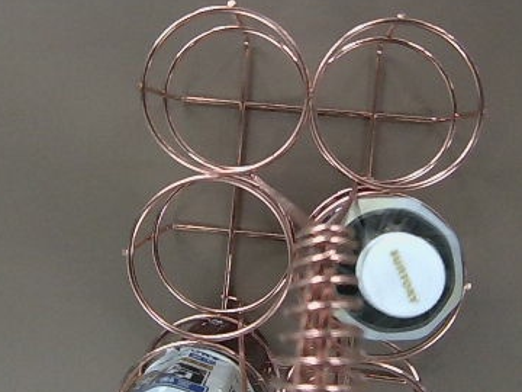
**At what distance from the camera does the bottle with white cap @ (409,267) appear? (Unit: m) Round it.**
0.24

